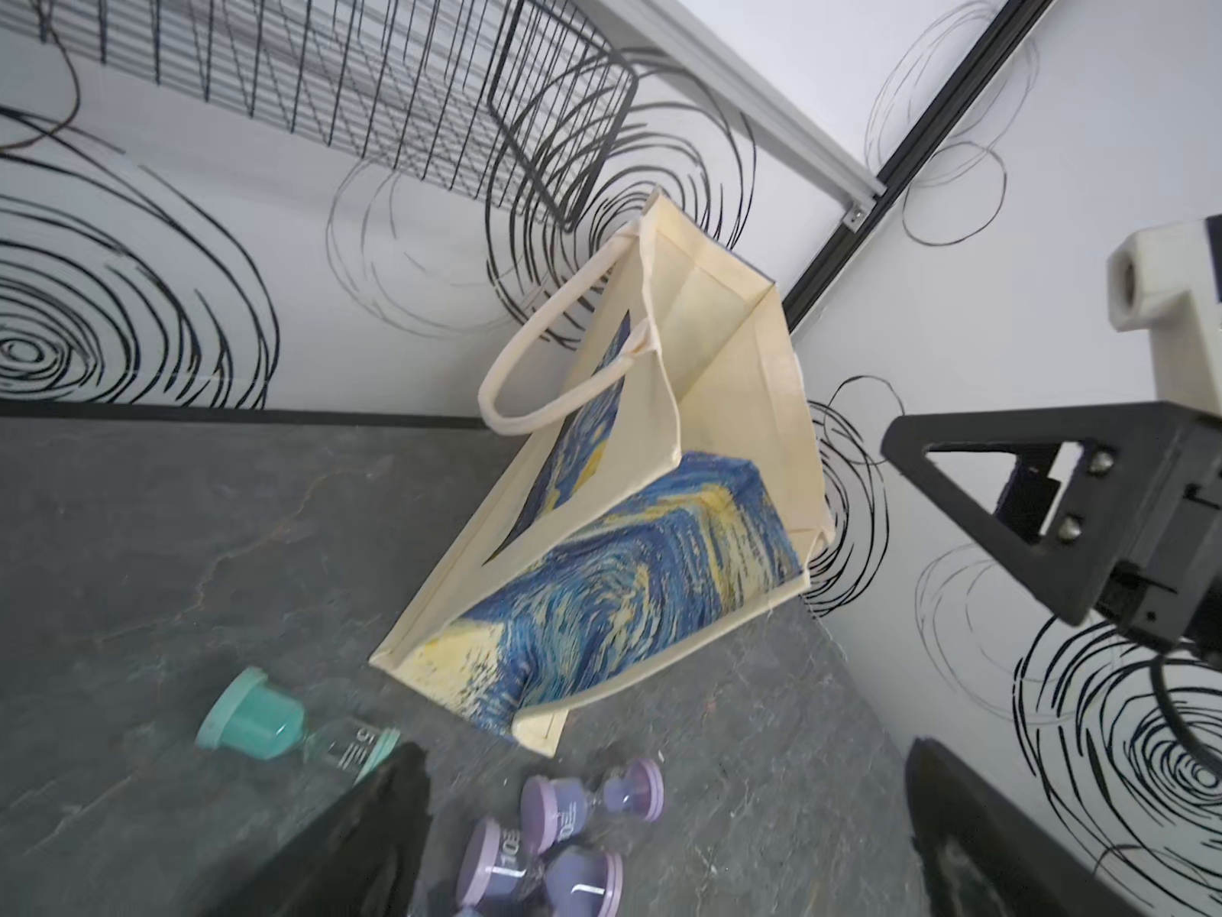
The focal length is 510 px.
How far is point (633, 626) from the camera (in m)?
0.346
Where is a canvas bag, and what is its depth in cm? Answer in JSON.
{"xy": [687, 377], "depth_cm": 56.6}
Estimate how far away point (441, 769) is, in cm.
36.9
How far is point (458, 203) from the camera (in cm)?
46.0
